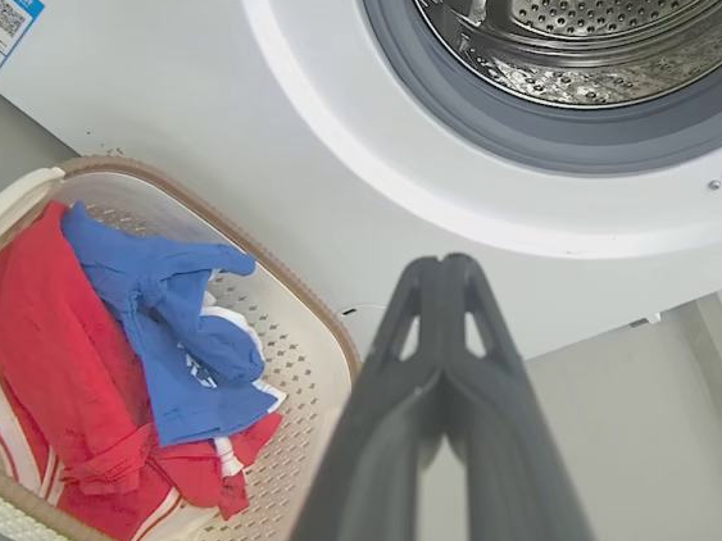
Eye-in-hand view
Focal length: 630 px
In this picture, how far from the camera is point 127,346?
17.5 inches.
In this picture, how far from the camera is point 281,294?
22.0 inches.
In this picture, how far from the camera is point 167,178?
19.6 inches.
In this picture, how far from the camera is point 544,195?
20.4 inches.
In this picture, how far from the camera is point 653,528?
44.0 inches.
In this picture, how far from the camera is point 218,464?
19.7 inches.
